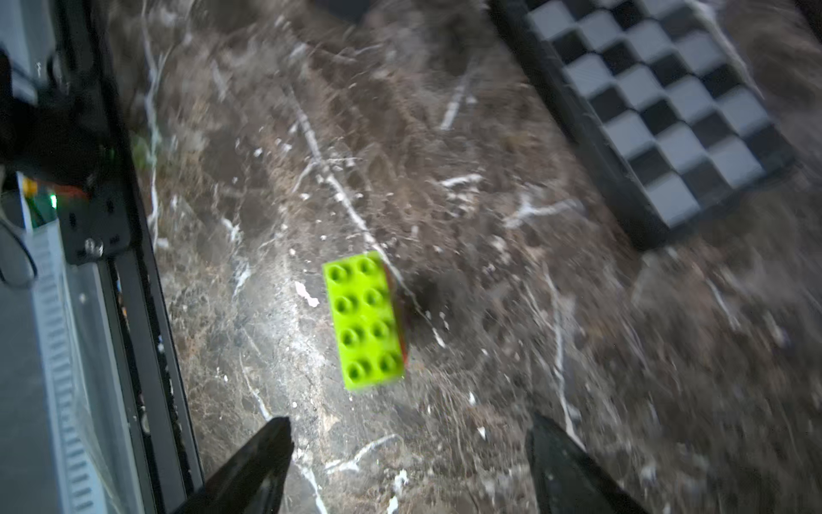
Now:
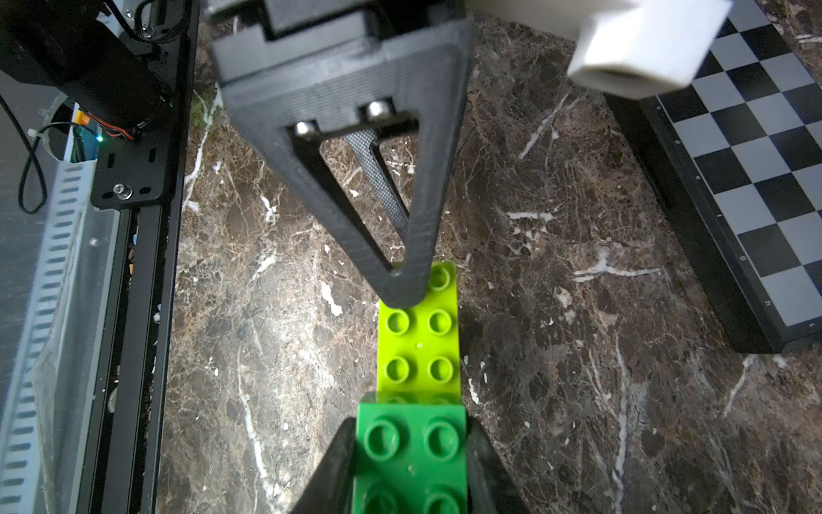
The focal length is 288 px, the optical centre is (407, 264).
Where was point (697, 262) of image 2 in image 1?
[600, 185]
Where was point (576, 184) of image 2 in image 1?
[495, 142]
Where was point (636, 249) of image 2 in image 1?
[552, 187]
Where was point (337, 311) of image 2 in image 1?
[314, 303]
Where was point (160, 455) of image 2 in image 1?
[198, 453]
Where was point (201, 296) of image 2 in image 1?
[194, 319]
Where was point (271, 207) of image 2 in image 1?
[234, 227]
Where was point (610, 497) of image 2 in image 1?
[554, 387]
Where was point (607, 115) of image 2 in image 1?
[515, 69]
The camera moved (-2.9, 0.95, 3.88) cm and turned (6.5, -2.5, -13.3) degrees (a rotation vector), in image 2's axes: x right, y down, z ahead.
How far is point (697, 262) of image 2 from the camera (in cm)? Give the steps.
In image 1: (600, 185)
Lens distortion: small
Corrected for the turn = (600, 185) rotated by (-6.5, 2.5, 13.3) degrees = (625, 265)
Parallax in x = 625 − 697 = -72 px
Pixels from centre = 625 − 407 = 218 px
Depth = (focal length × move right − pixels from centre × move ahead) ÷ parallax = (288 × (-2.9) − 218 × 3.88) ÷ (-72) = (-835.2 − 845.84) ÷ (-72) = -1681.04 ÷ (-72) = 23.3 cm
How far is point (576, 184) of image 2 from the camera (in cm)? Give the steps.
In image 1: (495, 142)
Lens distortion: small
Corrected for the turn = (495, 142) rotated by (-6.5, 2.5, 13.3) degrees = (527, 201)
Parallax in x = 527 − 576 = -49 px
Pixels from centre = 527 − 407 = 120 px
Depth = (focal length × move right − pixels from centre × move ahead) ÷ parallax = (288 × (-2.9) − 120 × 3.88) ÷ (-49) = (-835.2 − 465.6) ÷ (-49) = -1300.8 ÷ (-49) = 26.5 cm
